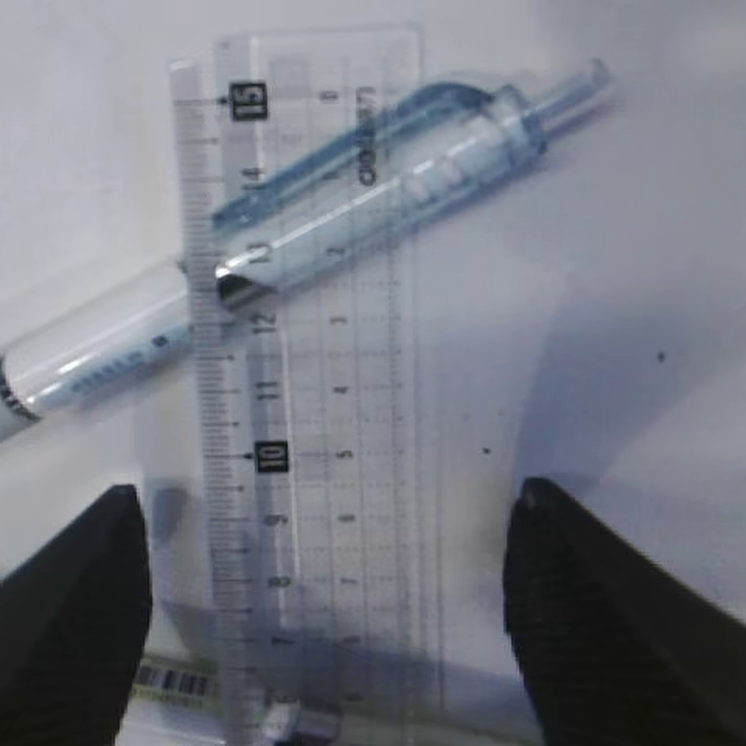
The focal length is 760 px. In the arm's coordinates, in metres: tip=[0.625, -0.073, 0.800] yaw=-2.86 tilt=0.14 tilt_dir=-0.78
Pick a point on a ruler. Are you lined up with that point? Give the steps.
Ruler: pixel (320, 519)
Going straight down, the gripper lands at: (322, 495)
Gap right in the picture: about 0.000 m
Gap up in the picture: about -0.005 m
Picture right, in the arm's axes = (cos(yaw), sin(yaw)) = (cos(-2.86), sin(-2.86)) = (-0.961, -0.278)
Picture up, in the arm's axes = (-sin(yaw), cos(yaw)) = (0.278, -0.961)
Move = gap right * picture right + gap up * picture up = 0.000 * (-0.961, -0.278) + (-0.005) * (0.278, -0.961) = (-0.001, 0.005) m
New position = tip + move = (0.625, -0.073) + (-0.001, 0.005) = (0.624, -0.068) m
Length of the move = sqrt((-0.001)^2 + 0.005^2) = 0.005 m
Lined up (within 0.02 m)? 0.005 < 0.02, so yes
